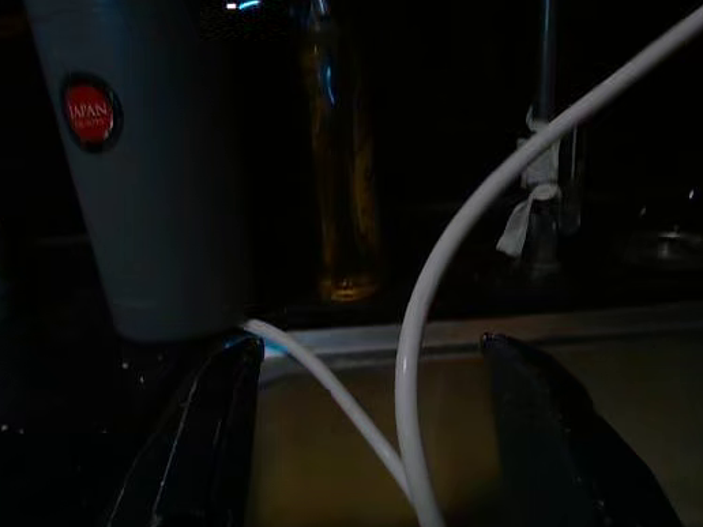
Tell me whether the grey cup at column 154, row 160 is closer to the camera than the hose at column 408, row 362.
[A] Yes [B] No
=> B
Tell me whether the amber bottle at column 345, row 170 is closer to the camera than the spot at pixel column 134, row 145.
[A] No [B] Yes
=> A
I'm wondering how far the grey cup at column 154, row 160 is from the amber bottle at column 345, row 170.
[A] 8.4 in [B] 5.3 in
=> B
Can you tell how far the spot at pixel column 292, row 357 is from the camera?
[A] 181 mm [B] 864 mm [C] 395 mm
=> C
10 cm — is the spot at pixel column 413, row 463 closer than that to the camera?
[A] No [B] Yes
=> A
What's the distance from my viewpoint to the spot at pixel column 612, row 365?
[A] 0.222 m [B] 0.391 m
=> B
